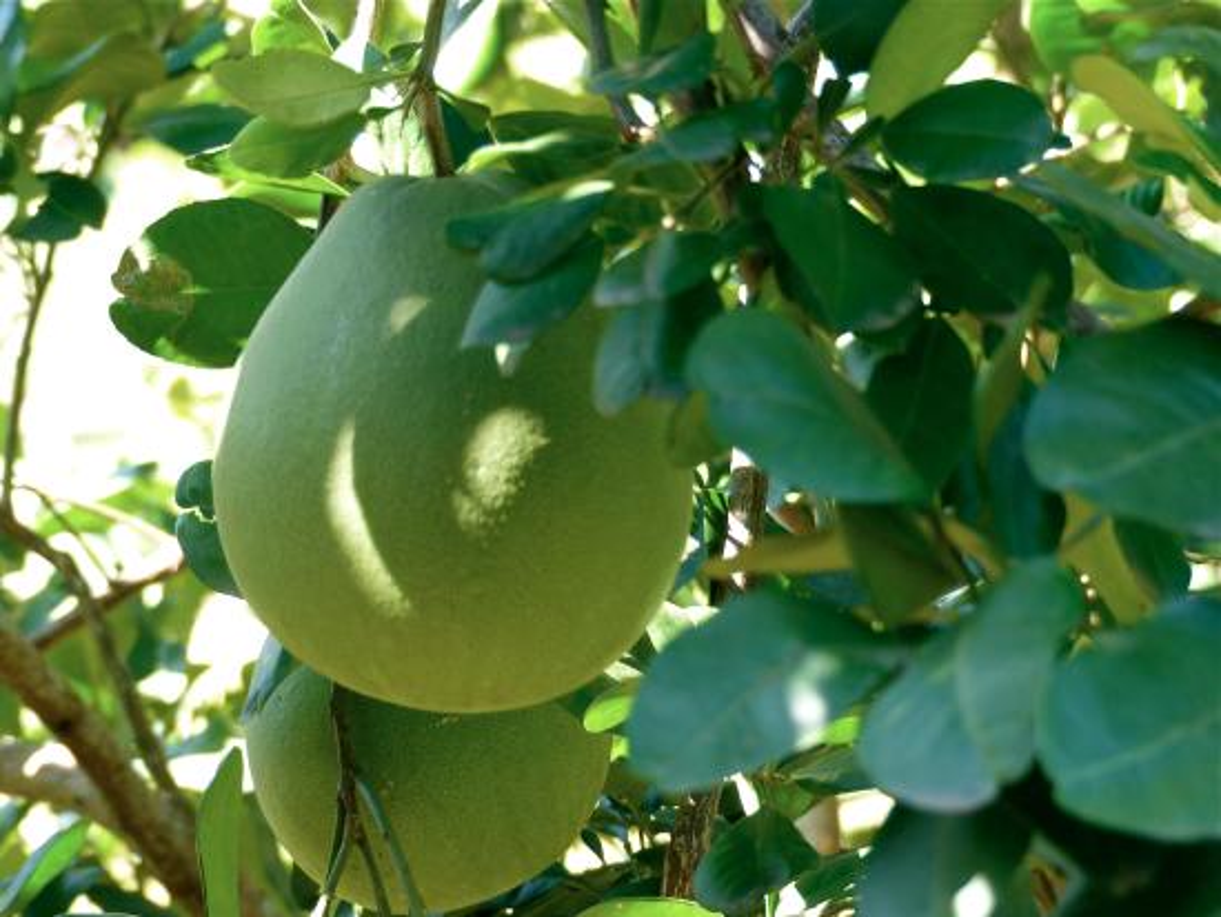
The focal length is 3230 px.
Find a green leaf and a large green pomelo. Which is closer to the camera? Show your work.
Green leaf: pixel (751, 689), depth ≈ 86.1 cm
Large green pomelo: pixel (436, 476), depth ≈ 110.3 cm
Compare the depths: 86.1 < 110.3
Closer: green leaf
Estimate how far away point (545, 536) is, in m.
1.11
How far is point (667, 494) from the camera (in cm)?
114.2
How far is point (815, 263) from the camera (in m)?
1.01
